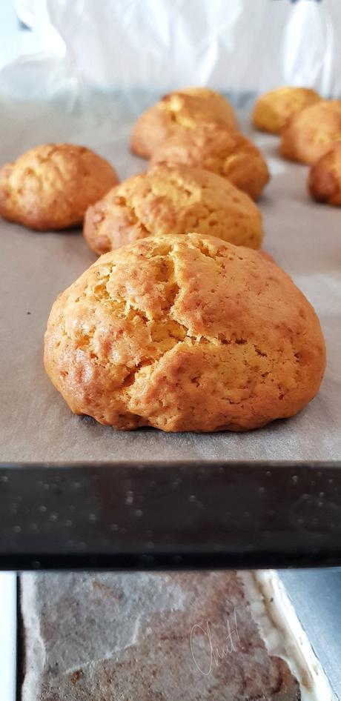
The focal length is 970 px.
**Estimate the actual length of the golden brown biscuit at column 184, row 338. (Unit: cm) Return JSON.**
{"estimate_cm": 7.2}

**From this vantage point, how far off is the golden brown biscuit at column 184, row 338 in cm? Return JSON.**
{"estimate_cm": 25.2}

